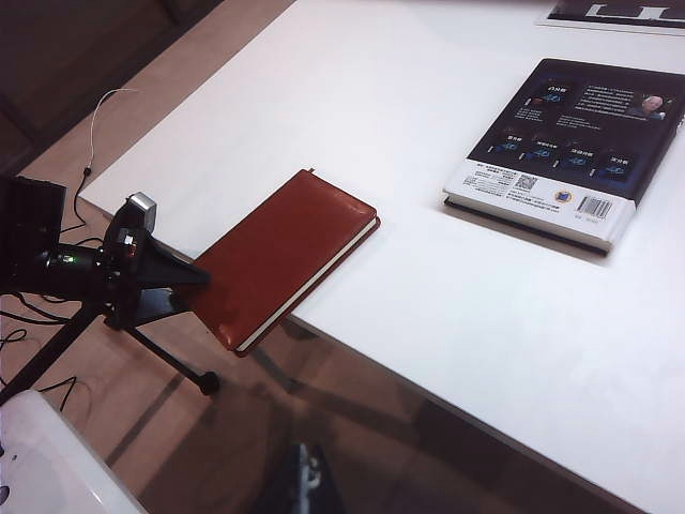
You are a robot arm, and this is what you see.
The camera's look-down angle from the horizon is 49 deg.
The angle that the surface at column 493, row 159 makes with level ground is 0 deg.
